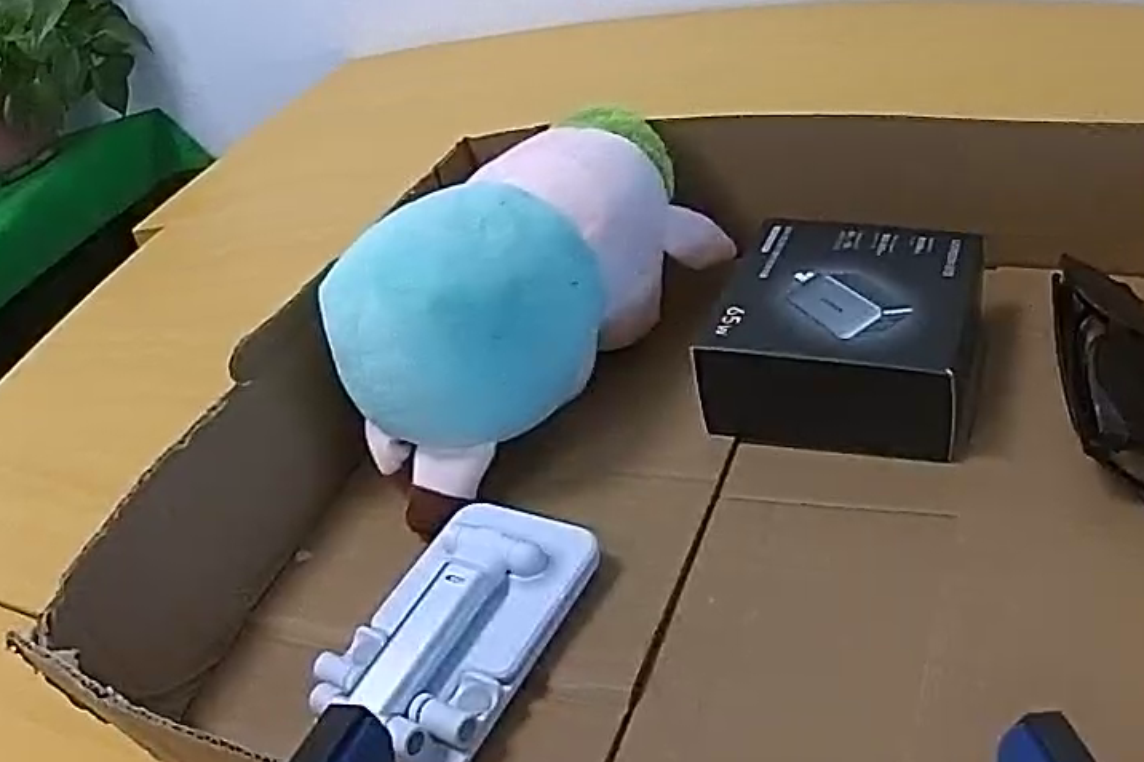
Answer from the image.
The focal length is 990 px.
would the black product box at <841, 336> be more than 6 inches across no
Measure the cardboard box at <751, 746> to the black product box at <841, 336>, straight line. 6.0 inches
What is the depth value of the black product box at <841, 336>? 14.0 inches
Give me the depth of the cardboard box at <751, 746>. 11.3 inches
